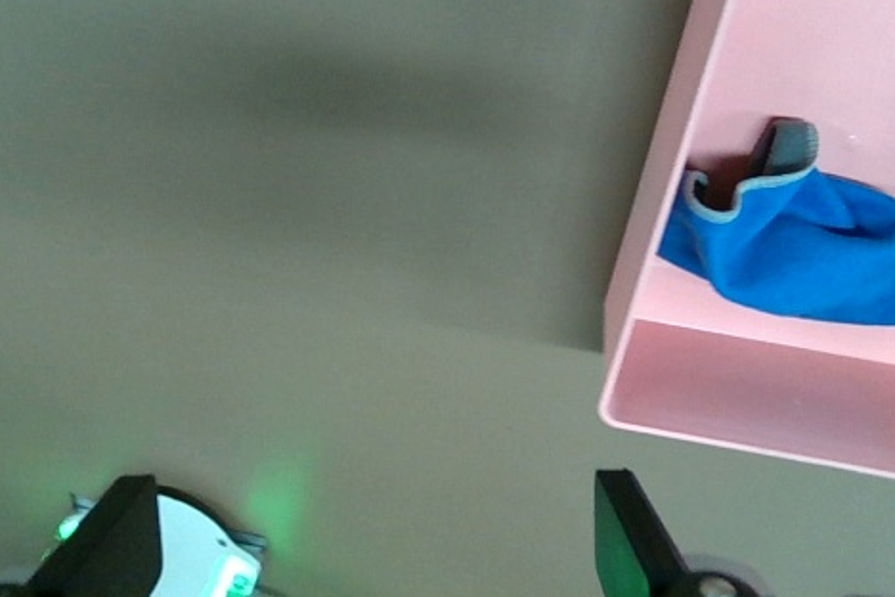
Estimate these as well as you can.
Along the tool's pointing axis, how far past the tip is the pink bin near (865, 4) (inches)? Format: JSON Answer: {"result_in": 9.9}
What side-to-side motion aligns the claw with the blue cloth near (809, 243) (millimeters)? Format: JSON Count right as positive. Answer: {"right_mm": 228}
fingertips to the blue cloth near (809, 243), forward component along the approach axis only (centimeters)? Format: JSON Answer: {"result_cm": 25.3}
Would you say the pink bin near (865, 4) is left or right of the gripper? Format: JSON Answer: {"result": "right"}
